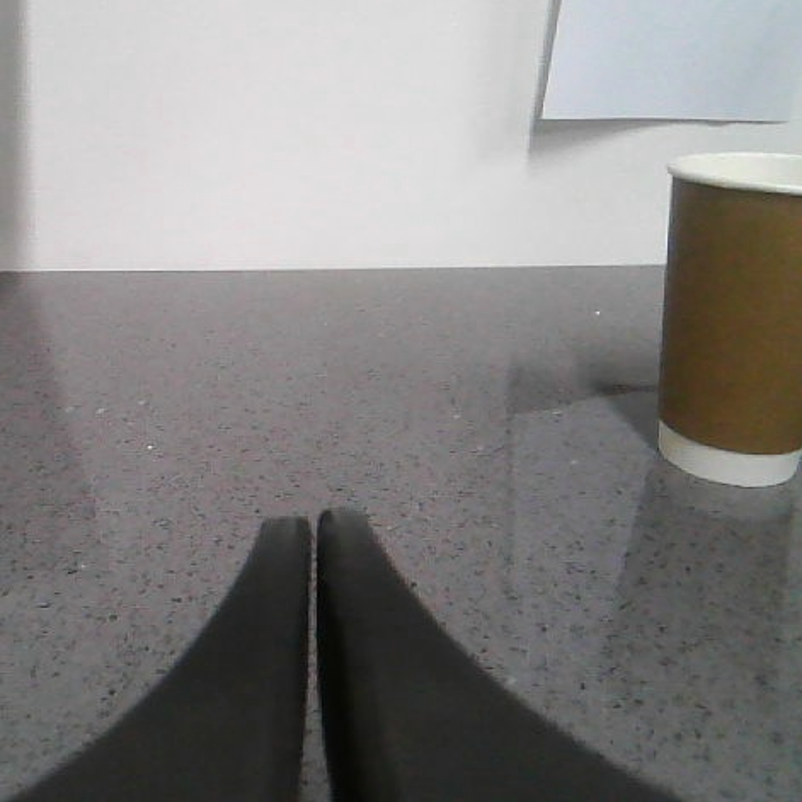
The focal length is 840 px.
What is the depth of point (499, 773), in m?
0.061
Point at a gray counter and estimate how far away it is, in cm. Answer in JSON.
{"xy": [210, 412], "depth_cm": 40.6}
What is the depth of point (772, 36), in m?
0.620
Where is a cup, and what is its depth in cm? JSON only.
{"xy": [761, 317], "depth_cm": 33.1}
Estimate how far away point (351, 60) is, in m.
0.624
